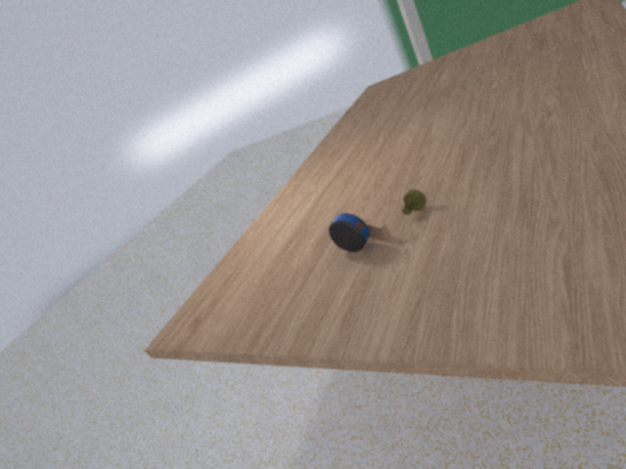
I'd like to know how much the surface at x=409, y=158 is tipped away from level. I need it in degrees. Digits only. 0
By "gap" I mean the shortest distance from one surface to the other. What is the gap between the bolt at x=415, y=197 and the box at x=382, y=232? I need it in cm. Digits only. 6
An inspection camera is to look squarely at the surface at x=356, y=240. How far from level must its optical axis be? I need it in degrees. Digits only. 0
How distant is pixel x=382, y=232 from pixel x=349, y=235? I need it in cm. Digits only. 7
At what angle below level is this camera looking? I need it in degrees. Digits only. 26
